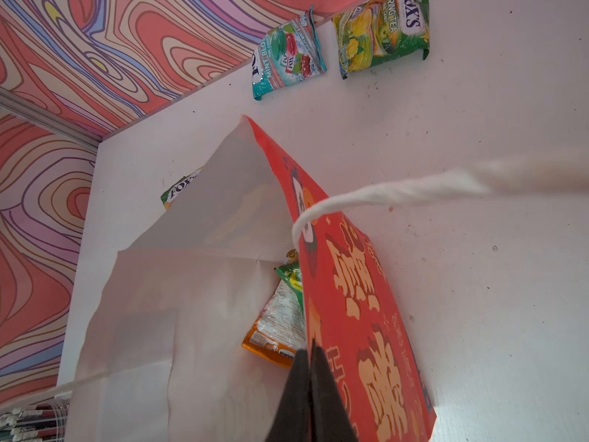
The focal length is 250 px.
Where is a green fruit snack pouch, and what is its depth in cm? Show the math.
Location: (286, 60)
Endpoints: (252, 67), (317, 40)
Size in pixels = sqrt((317 - 252)**2 + (67 - 40)**2) = 70 px
True size ~ 13.3 cm
Depth = focal length * true size / size in pixels = 250 * 13.3 / 70 = 47.5 cm
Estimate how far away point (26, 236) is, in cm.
62.2
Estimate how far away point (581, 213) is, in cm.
26.9
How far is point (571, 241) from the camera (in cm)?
26.6
